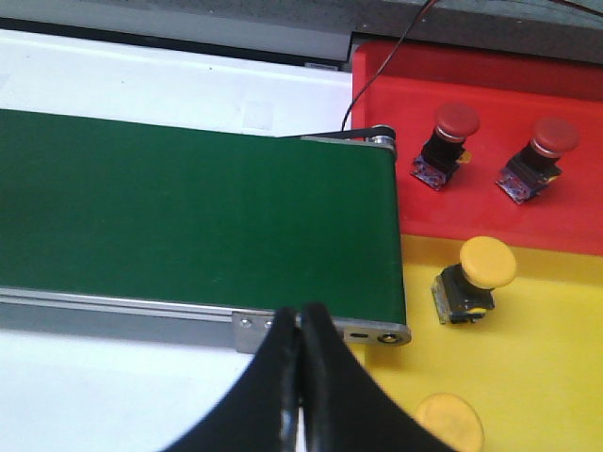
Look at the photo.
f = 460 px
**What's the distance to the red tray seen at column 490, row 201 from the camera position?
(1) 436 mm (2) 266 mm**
1

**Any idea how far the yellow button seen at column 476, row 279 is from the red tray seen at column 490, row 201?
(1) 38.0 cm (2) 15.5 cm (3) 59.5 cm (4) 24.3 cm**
2

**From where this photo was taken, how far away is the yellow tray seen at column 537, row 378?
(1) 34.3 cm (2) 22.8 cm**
1

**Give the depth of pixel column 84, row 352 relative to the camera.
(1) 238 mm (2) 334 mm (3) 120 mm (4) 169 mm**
2

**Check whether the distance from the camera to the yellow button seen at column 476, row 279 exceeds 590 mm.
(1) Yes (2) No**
2

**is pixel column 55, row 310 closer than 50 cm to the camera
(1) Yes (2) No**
1

